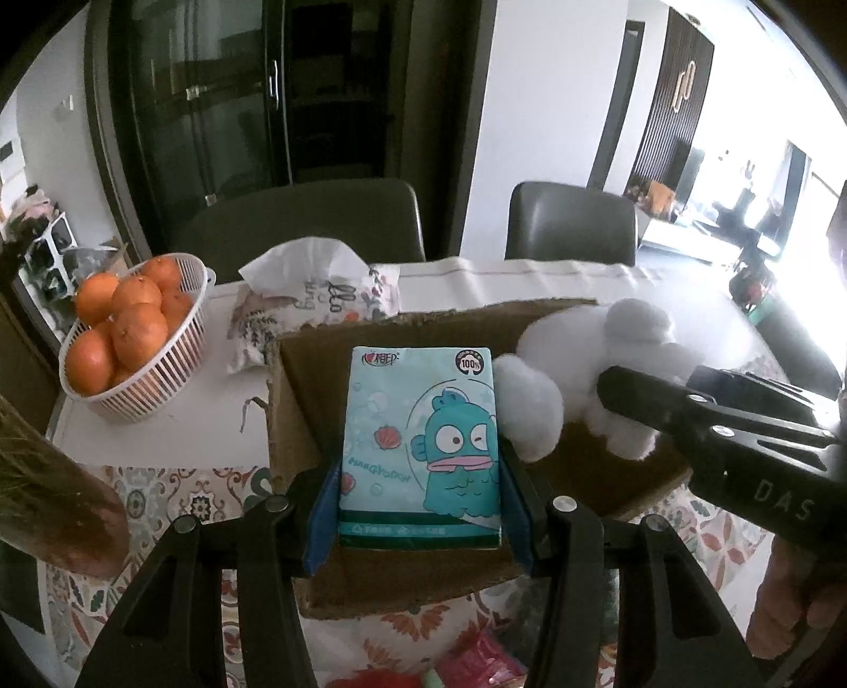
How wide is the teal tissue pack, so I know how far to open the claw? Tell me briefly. Close to 0.050m.
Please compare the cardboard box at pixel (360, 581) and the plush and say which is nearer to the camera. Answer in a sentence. That would be the plush.
